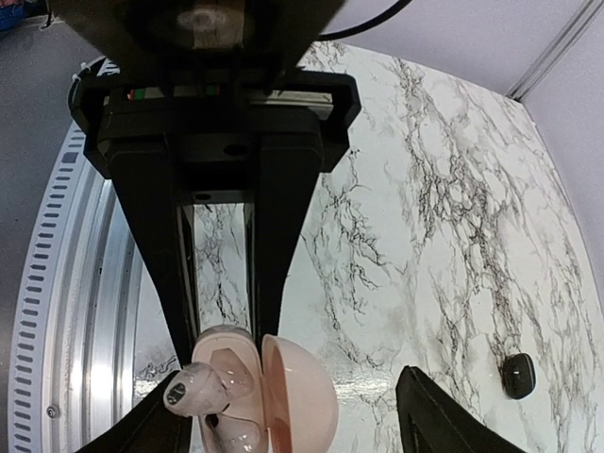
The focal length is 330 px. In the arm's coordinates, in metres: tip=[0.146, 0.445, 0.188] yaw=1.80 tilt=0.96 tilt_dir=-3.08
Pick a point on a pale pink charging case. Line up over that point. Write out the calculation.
Pale pink charging case: at (293, 403)
Where the gripper would land: (297, 389)
Offset right in the picture ≈ -0.007 m
Offset up in the picture ≈ -0.004 m
Picture right, in the arm's axes = (cos(yaw), sin(yaw)) = (cos(1.80), sin(1.80)) = (-0.227, 0.974)
Picture up, in the arm's axes = (-sin(yaw), cos(yaw)) = (-0.974, -0.227)
Move = offset right × picture right + offset up × picture up = -0.007 × (-0.227, 0.974) + (-0.004) × (-0.974, -0.227) = (0.005, -0.006) m
New position = tip + move = (0.146, 0.445) + (0.005, -0.006) = (0.151, 0.439) m
Distance to move = √(0.005² + (-0.006)²) = 0.008 m
Lined up before the move (within 0.02 m)? 0.008 < 0.02, so yes
